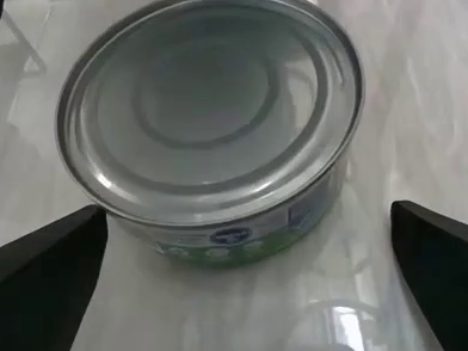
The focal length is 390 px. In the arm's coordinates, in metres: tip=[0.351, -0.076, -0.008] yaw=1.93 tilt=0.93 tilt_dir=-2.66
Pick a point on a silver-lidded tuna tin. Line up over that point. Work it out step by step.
Silver-lidded tuna tin: pixel (209, 106)
Spot straight below the gripper: (250, 219)
Offset right in the image ≈ -0.006 m
Offset up in the image ≈ 0.016 m
Image right, in the arm's axes = (cos(yaw), sin(yaw)) = (cos(1.93), sin(1.93)) = (-0.352, 0.936)
Image up, in the arm's axes = (-sin(yaw), cos(yaw)) = (-0.936, -0.352)
Move = offset right × image right + offset up × image up = -0.006 × (-0.352, 0.936) + 0.016 × (-0.936, -0.352) = (-0.013, -0.011) m
Goal = tip + move = (0.351, -0.076) + (-0.013, -0.011) = (0.338, -0.087) m
Length of the move = √((-0.013)² + (-0.011)²) = 0.017 m
Already lined up (within 0.02 m)? 0.017 < 0.02, so yes
